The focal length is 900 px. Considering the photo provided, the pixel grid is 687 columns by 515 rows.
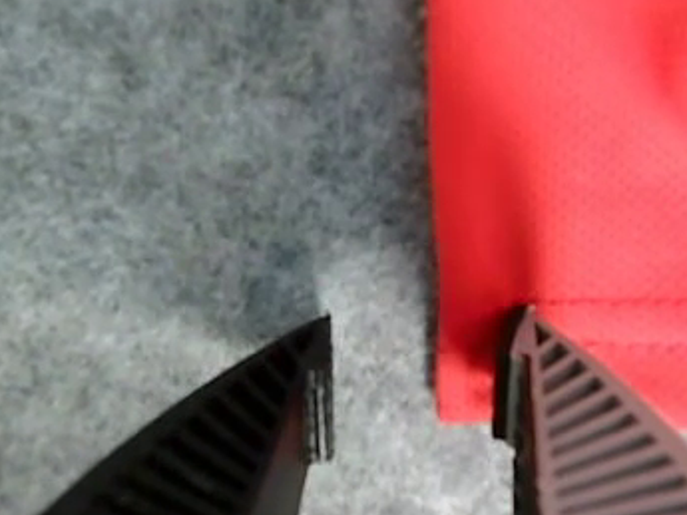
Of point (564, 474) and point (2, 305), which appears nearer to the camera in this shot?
point (564, 474)

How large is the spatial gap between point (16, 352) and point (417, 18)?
7.2 cm

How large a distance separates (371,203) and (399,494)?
0.147 ft

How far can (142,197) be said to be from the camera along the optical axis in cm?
12.1

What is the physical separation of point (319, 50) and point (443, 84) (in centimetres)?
1.6

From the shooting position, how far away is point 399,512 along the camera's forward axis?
13.7cm

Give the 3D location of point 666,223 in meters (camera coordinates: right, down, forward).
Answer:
(0.042, -0.004, 0.118)

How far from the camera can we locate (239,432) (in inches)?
4.29

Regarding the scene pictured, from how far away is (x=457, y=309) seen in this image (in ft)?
0.408

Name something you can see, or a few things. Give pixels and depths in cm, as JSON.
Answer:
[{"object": "grey table", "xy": [40, 32], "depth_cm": 11.3}]

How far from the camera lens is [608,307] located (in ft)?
0.401

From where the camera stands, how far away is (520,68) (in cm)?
11.2

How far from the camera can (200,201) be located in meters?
0.121

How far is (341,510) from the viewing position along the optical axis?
137 mm

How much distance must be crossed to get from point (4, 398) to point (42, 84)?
46 mm

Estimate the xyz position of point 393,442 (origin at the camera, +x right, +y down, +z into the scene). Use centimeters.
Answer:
(0.7, 2.7, 13.3)
